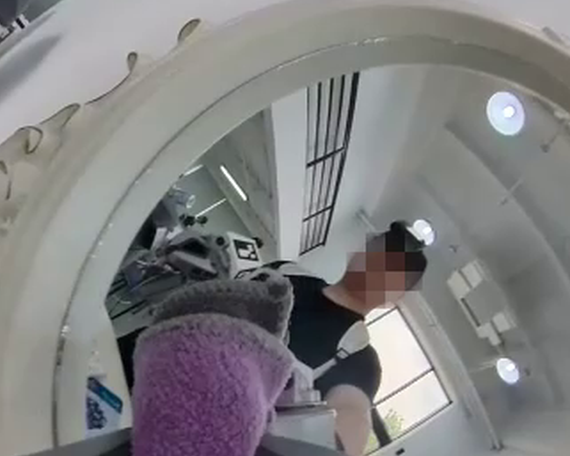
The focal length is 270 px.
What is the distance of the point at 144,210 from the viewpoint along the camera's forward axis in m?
0.17

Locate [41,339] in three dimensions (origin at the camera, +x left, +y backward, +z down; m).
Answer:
(0.127, -0.095, 0.055)

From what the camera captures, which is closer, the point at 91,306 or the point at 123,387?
the point at 91,306

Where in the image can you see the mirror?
(451, 222)

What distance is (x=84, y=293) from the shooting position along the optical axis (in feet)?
0.42

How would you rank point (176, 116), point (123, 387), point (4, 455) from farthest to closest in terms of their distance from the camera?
point (123, 387) → point (176, 116) → point (4, 455)

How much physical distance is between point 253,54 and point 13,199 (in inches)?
8.17

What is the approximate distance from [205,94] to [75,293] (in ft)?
0.53

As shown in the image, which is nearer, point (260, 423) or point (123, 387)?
point (260, 423)

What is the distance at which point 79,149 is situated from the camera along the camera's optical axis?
0.14m

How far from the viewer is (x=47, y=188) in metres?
0.12

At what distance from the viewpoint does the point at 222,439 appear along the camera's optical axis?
54mm

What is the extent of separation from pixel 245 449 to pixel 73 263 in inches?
5.49

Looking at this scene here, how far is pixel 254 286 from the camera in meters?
0.09

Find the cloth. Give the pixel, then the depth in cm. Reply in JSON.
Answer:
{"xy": [201, 435], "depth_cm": 5.3}

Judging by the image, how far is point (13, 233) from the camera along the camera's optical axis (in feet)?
0.36

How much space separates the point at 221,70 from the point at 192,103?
0.03 m

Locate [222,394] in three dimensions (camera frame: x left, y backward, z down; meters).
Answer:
(0.014, -0.061, 0.044)

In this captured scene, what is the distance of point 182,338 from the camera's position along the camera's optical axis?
67mm
